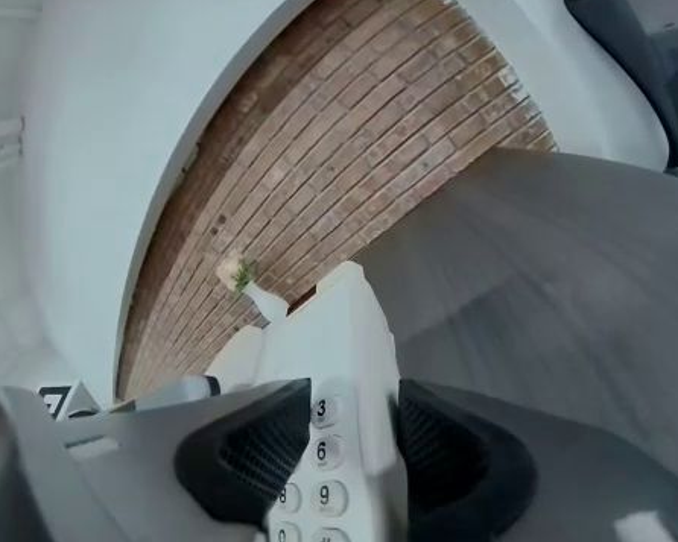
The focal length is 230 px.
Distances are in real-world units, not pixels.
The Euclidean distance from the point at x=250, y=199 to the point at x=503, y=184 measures 785 mm.
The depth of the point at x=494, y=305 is 247 mm.
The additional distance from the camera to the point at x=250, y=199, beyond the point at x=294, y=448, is 713 mm.
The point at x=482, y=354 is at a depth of 217 mm.
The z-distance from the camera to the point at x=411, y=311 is 370 mm.
